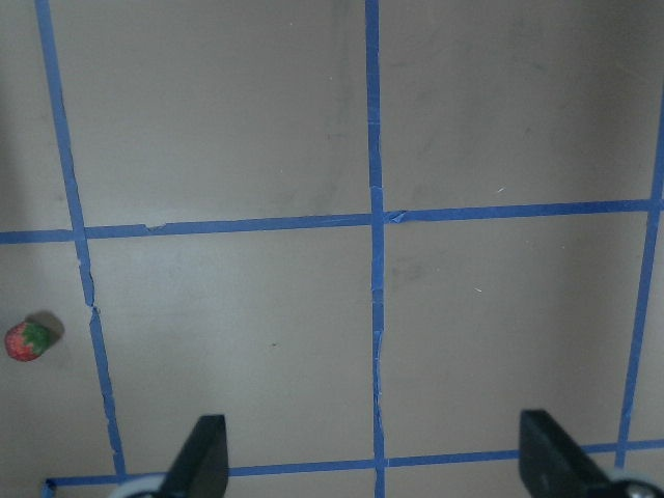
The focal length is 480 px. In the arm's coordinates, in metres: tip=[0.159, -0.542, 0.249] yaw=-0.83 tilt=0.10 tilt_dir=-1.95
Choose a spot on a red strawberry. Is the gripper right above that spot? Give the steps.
Red strawberry: pixel (28, 339)
Where the gripper would land: (337, 263)
Error right in the picture ≈ -0.249 m
Error up in the picture ≈ -0.049 m
Picture right, in the arm's axes = (cos(yaw), sin(yaw)) = (cos(-0.83), sin(-0.83)) = (0.675, -0.738)
Picture up, in the arm's axes = (-sin(yaw), cos(yaw)) = (0.738, 0.675)
Move = error right × picture right + error up × picture up = -0.249 × (0.675, -0.738) + (-0.049) × (0.738, 0.675) = (-0.204, 0.151) m
Goal = tip + move = (0.159, -0.542) + (-0.204, 0.151) = (-0.045, -0.391) m
Length of the move = √((-0.204)² + 0.151²) = 0.254 m
Lined up (within 0.02 m)? 0.254 ≥ 0.02, so no
